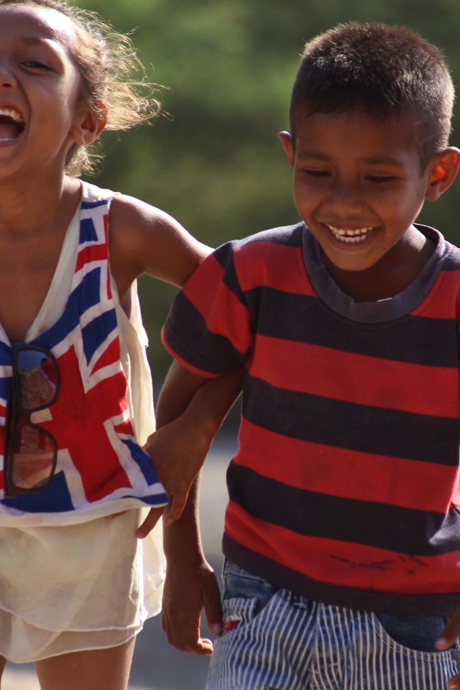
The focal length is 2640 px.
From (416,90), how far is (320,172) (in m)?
0.21

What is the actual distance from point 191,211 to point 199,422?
100 ft

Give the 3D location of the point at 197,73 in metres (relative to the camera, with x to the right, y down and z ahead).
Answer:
(-0.41, -3.41, 33.20)

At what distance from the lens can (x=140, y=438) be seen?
5.16 metres

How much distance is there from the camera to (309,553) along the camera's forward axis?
4.47m

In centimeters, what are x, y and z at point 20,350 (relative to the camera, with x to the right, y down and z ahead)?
(-37, 1, 466)

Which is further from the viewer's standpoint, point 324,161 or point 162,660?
point 162,660

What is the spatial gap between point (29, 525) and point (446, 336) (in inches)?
32.6

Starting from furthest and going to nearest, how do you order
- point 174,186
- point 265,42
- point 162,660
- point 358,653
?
point 174,186 > point 265,42 > point 162,660 > point 358,653

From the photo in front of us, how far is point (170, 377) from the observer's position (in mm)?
4890

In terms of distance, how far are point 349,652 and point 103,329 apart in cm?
80

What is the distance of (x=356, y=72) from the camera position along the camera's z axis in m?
4.39

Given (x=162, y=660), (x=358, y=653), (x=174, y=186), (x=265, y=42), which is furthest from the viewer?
(x=174, y=186)

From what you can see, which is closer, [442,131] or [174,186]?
[442,131]

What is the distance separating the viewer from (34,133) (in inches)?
185

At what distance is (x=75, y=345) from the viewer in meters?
4.75

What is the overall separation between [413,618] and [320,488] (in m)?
0.27

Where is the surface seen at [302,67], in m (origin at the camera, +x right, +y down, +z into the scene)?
(0.13, -0.48, 4.59)

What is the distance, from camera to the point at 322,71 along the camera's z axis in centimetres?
445

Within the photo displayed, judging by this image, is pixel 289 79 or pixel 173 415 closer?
pixel 173 415

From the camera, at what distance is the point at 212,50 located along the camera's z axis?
33.3m

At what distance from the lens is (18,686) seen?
12287 mm

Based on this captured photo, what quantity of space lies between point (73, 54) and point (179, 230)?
0.38 metres
